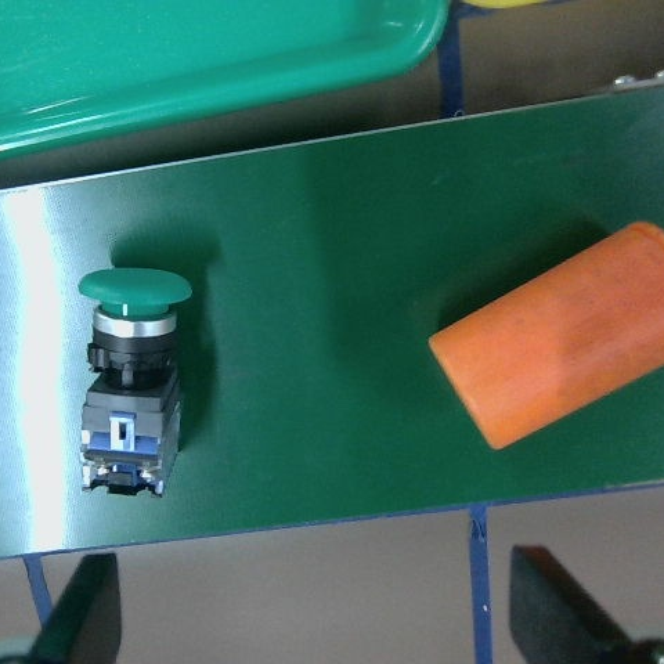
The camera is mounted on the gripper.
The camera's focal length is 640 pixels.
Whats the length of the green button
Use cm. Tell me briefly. I'd guess 3.7 centimeters.
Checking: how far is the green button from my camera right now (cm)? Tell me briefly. It's 21.4 centimeters away.
